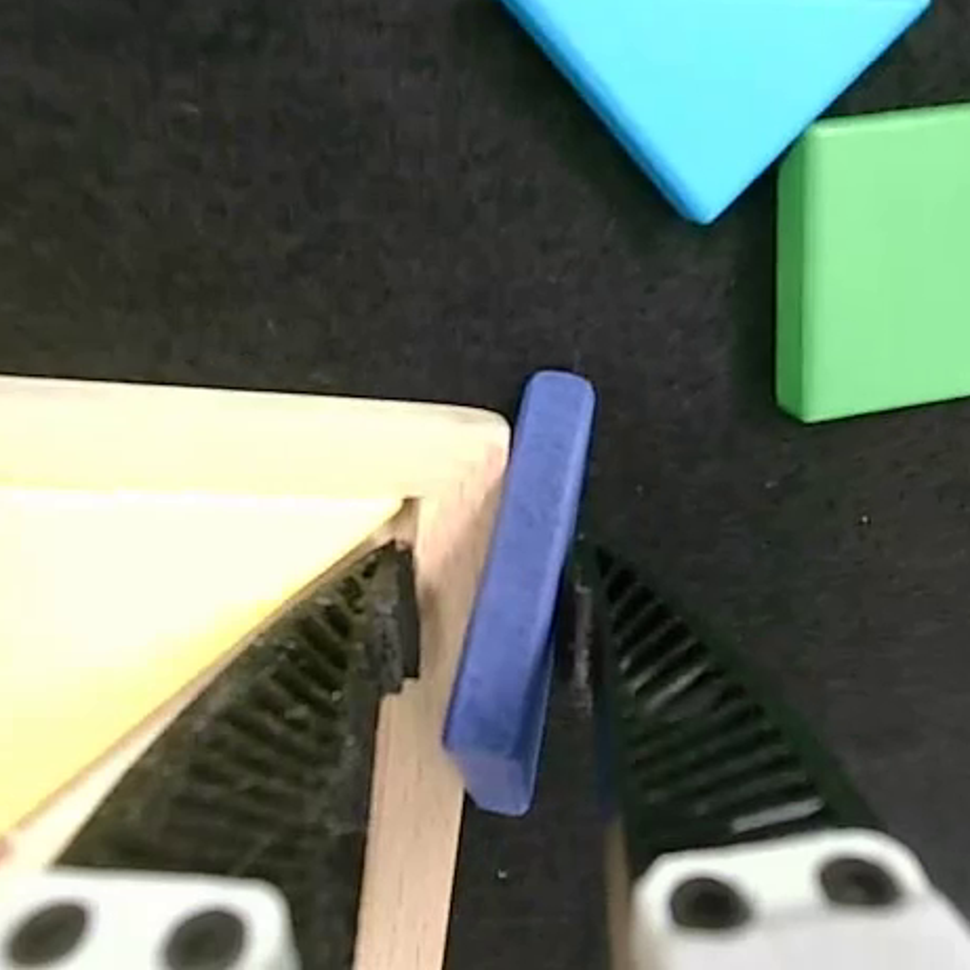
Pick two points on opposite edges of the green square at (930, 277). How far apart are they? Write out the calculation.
True span: about 3.7 cm
Endpoints: (930, 110), (930, 400)
Apparent span = 400 - 110 = 290 px
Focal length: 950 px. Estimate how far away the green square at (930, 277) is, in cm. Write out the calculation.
Depth = focal length * true span / apparent span = 950 * 3.7 / 290 = 12.1 cm
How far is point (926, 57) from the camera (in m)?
0.123
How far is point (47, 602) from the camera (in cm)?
12.0
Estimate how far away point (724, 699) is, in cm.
10.1
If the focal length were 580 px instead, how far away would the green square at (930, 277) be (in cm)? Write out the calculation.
Depth = focal length * true span / apparent span = 580 * 3.7 / 290 = 7.4 cm
